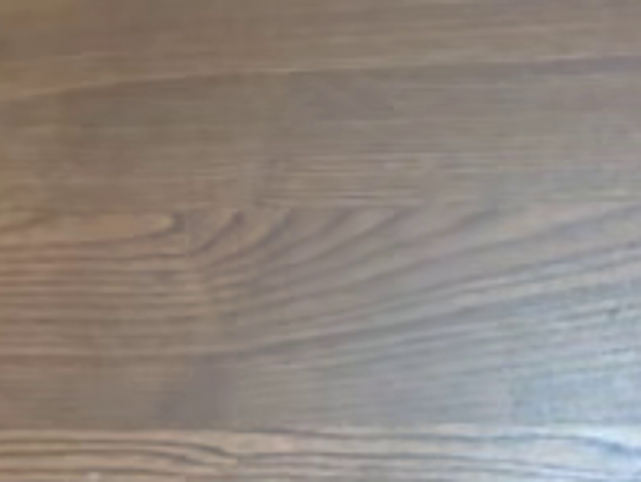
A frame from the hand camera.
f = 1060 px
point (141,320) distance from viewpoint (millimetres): 597
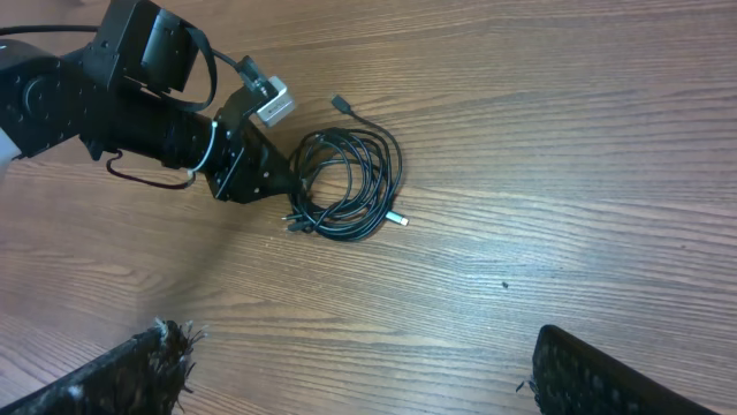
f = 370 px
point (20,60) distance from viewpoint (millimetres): 245
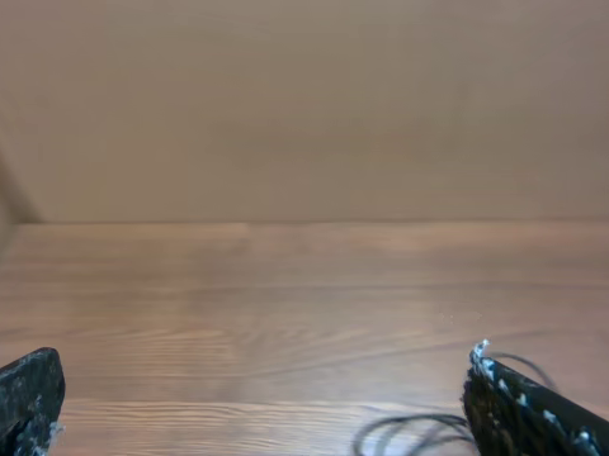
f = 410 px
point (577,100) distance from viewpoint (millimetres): 711
